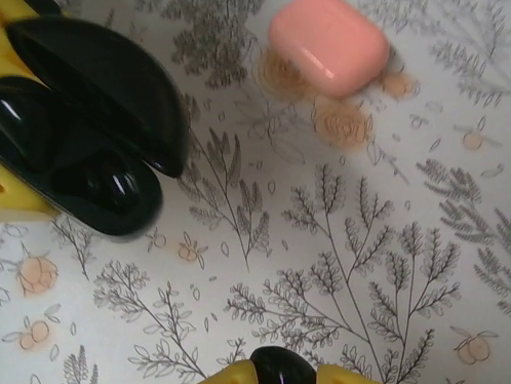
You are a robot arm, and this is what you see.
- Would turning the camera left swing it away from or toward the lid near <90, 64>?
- toward
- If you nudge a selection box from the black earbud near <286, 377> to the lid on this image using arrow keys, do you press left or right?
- left
